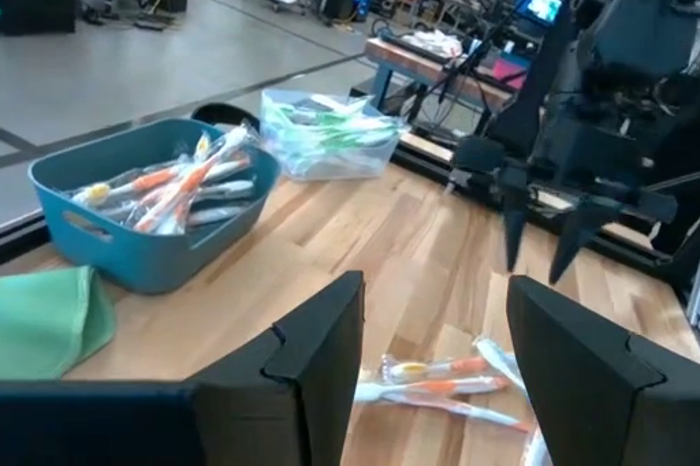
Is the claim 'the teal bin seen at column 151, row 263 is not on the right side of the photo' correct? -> yes
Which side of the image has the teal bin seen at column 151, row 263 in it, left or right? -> left
